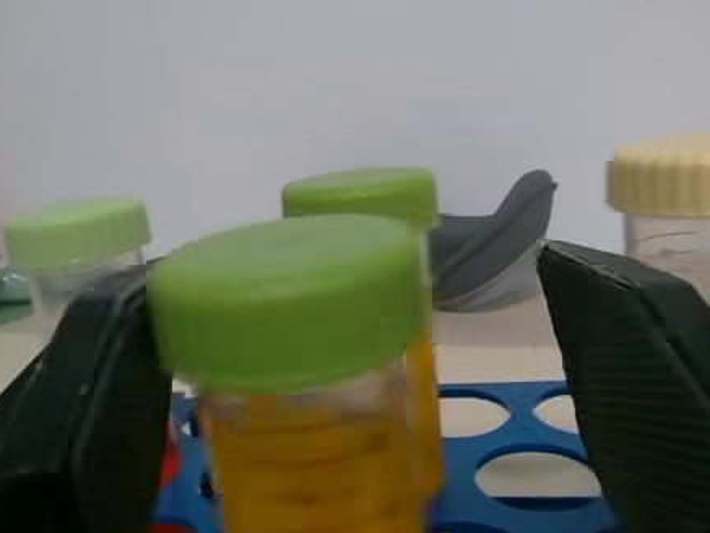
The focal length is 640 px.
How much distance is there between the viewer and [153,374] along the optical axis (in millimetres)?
78

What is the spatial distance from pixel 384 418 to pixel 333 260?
22 millimetres

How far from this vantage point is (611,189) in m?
0.139

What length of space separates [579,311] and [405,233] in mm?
27

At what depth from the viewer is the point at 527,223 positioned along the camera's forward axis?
0.412 metres

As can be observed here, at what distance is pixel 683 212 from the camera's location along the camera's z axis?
0.127 m

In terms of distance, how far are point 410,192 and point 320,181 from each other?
0.066ft

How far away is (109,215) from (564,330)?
0.099 m

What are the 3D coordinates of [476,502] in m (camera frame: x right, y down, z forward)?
(0.026, 0.051, 0.143)

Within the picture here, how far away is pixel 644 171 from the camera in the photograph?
0.424 ft

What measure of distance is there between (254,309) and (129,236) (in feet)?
0.296

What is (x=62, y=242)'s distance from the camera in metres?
0.138

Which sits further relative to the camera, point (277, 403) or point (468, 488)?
point (468, 488)

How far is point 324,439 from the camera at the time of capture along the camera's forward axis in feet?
0.249

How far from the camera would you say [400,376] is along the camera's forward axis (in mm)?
82

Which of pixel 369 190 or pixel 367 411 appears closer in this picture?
pixel 367 411

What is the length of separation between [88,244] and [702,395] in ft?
0.394

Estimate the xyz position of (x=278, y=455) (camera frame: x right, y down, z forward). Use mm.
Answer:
(-9, 22, 77)

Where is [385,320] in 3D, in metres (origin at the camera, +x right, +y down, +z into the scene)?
(0.003, 0.006, 0.072)

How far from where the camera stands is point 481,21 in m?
0.498

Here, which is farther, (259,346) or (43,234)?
(43,234)
